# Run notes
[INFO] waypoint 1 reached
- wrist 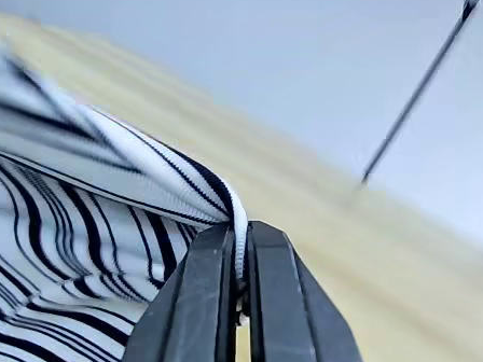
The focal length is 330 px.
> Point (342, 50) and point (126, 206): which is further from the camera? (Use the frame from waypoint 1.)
Point (342, 50) is the more distant one.
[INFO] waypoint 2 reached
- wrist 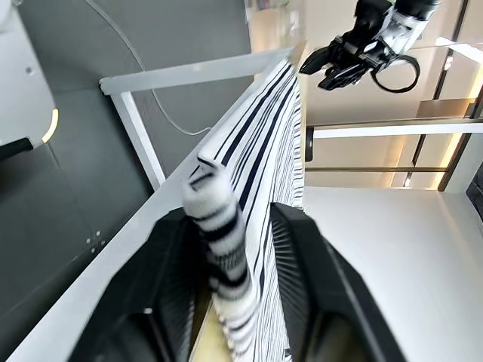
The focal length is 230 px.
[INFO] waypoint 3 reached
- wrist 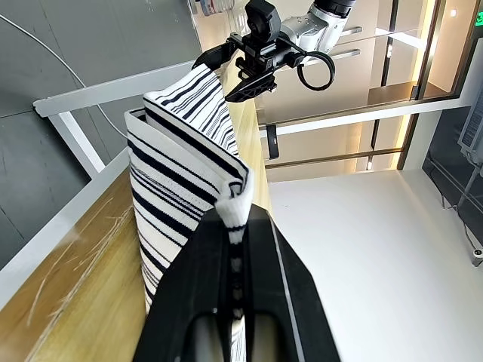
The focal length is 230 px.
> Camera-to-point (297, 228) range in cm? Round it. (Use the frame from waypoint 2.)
Close to 7 centimeters.
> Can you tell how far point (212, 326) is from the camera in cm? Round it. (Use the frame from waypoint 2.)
Its depth is about 8 centimeters.
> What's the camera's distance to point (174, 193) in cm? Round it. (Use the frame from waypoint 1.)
Roughly 9 centimeters from the viewpoint.
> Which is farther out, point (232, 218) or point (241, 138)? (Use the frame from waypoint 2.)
point (241, 138)
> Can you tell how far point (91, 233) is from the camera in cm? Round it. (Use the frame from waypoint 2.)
Approximately 83 centimeters.
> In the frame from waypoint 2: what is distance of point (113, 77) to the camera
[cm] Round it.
82 centimeters from the camera.
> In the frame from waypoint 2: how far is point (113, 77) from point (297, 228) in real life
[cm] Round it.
The distance is about 99 centimeters.
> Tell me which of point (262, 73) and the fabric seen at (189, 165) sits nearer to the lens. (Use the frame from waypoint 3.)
That's the fabric seen at (189, 165).
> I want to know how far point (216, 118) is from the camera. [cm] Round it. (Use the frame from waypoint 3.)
Looks like 25 centimeters.
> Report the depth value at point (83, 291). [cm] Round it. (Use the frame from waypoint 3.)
About 11 centimeters from the camera.
